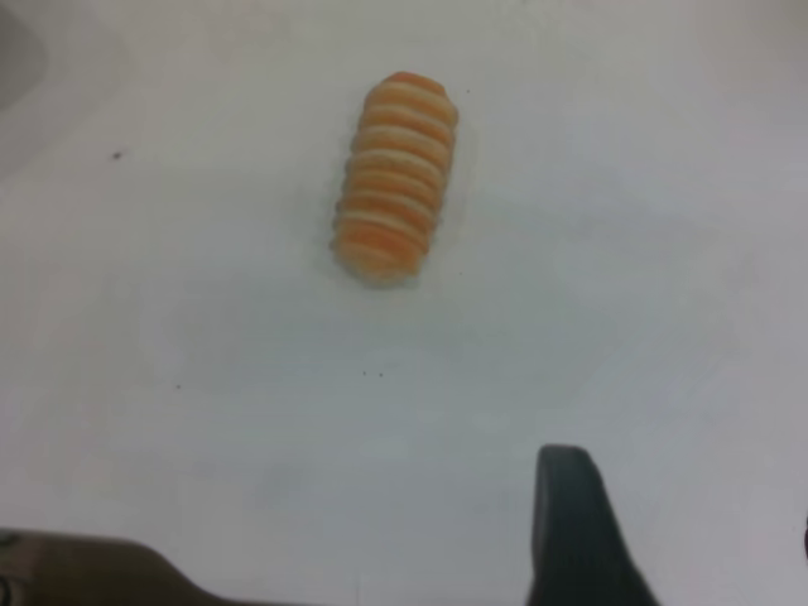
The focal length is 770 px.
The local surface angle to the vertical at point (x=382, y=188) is 86°.
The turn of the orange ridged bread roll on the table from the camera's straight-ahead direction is 11°.
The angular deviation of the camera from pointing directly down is 26°.
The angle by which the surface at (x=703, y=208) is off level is 0°.
